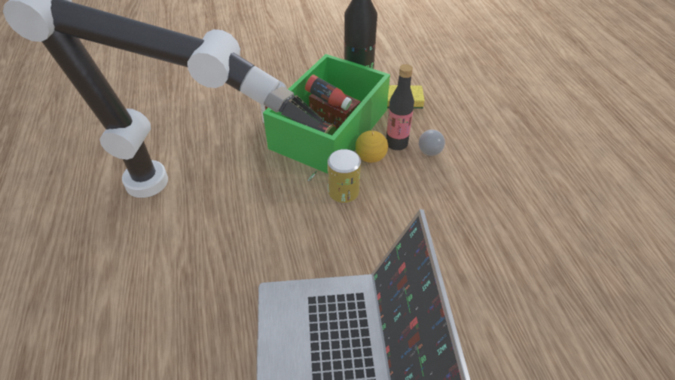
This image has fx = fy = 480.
What distance is the can at <343, 176> from the camera at (m)?
1.054 metres
What's the length of the vector from the can at <343, 176> to the bottle at <401, 111> (m)?
0.234 metres
Which is the more faraway one, the point at <380, 317> or the point at <368, 120>?
The point at <368, 120>
Please report the distance between the lens and the ball at <432, 142>. In m, please.
1.186 metres
In the actual world, the point at <284, 238> is how far from the ball at <432, 142> (m)?
0.436 metres
Which has more distance from the camera: the point at <653, 179> or the point at <426, 277>?
The point at <653, 179>
